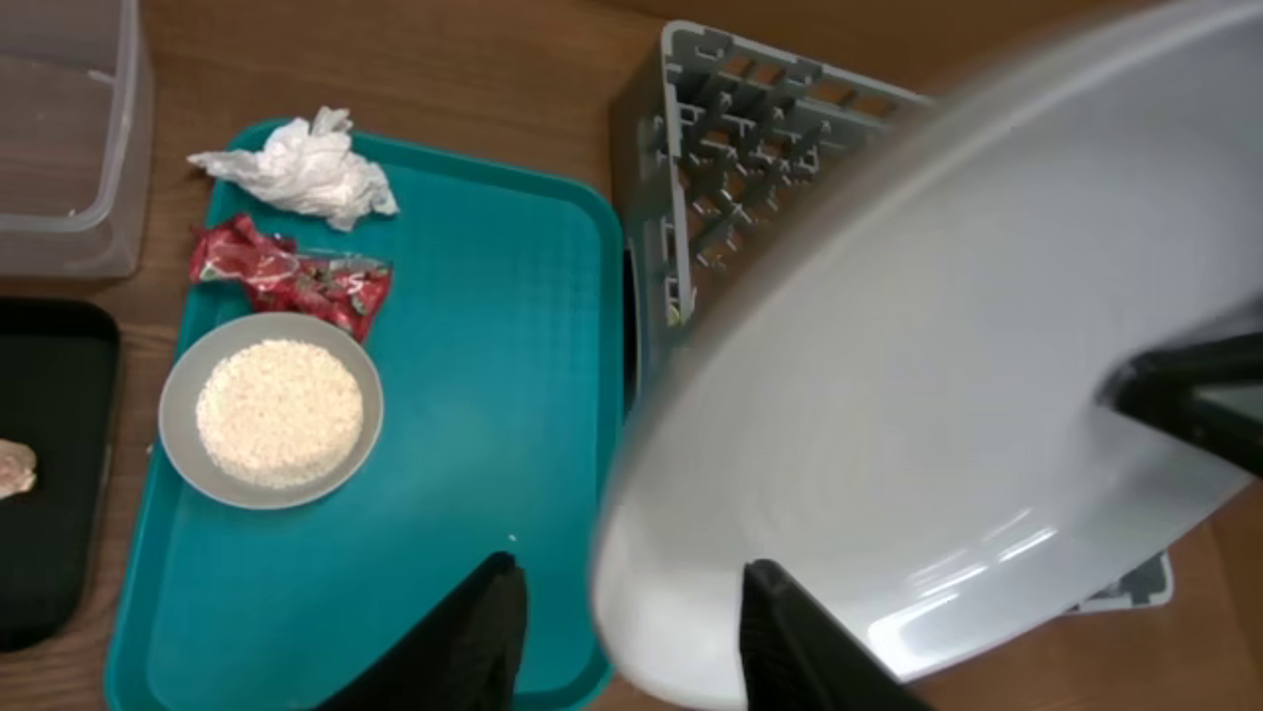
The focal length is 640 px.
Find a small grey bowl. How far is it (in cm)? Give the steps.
Pixel: (261, 326)
Endpoints: (270, 313), (270, 508)
Apparent span = 508 - 313 = 195 px
Actual span ≈ 12.2 cm
Depth = focal length × actual span / apparent span = 640 × 12.2 / 195 = 40.0 cm
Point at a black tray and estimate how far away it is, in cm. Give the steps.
Pixel: (60, 334)
Endpoints: (60, 301), (60, 627)
Apparent span = 627 - 301 = 326 px
Actual span ≈ 18.4 cm
Depth = focal length × actual span / apparent span = 640 × 18.4 / 326 = 36.1 cm
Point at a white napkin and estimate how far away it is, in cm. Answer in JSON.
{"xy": [304, 174], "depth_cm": 43.8}
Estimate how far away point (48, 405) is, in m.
0.38
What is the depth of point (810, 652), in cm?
6.5
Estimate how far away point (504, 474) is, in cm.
46.9
